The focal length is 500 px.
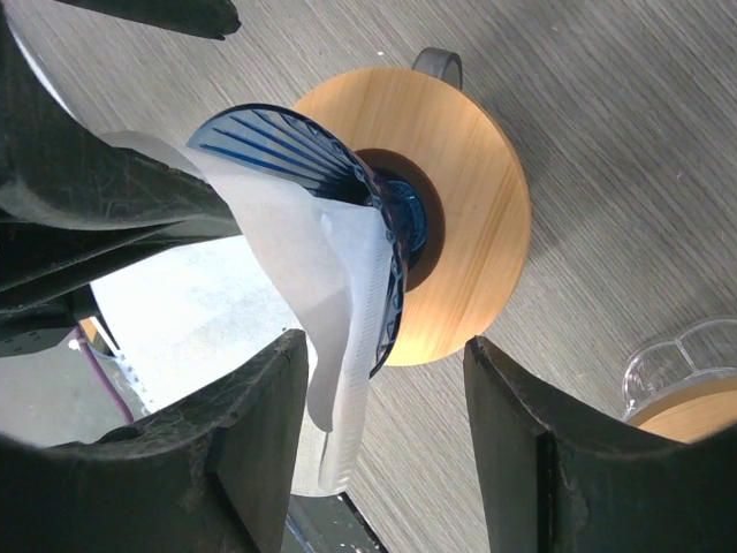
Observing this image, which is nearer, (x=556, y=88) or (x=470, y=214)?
(x=470, y=214)

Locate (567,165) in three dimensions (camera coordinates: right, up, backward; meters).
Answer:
(0.102, 0.057, -0.249)

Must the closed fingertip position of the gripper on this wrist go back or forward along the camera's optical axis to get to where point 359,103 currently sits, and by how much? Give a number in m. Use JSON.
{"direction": "forward", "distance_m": 0.043}

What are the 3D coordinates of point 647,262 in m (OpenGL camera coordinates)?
(0.140, 0.007, -0.241)

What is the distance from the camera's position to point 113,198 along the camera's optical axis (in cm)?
10.0

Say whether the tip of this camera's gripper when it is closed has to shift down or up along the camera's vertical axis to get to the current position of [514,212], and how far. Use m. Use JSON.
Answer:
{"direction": "up", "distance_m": 0.043}

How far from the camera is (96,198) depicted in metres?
0.095

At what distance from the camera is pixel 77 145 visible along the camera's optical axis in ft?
0.295

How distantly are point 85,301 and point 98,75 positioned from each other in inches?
6.83

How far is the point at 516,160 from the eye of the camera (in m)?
0.173

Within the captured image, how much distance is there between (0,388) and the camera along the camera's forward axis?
1.821 ft

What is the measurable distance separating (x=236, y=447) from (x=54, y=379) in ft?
1.690

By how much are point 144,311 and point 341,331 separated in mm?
73

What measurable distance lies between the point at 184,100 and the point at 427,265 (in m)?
0.250

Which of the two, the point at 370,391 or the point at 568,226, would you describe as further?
the point at 370,391

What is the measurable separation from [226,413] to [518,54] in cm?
23.4

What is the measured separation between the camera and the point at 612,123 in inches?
9.28

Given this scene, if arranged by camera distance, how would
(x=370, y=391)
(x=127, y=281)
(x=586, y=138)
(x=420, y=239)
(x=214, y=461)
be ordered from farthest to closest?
(x=370, y=391) → (x=586, y=138) → (x=420, y=239) → (x=127, y=281) → (x=214, y=461)

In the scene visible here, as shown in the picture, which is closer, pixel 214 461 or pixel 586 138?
pixel 214 461

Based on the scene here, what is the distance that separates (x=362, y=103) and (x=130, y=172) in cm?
10.7

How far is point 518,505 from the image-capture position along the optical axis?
0.083m

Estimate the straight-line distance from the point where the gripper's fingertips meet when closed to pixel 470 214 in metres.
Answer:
0.063

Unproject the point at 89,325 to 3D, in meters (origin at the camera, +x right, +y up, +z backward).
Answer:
(-0.245, -0.043, -0.448)

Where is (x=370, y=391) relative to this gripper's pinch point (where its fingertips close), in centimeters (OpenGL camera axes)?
(-0.3, -5.8, -18.7)

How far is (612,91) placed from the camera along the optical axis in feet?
0.763

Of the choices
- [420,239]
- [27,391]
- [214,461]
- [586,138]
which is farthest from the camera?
[27,391]

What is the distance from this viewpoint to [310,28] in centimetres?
29.9
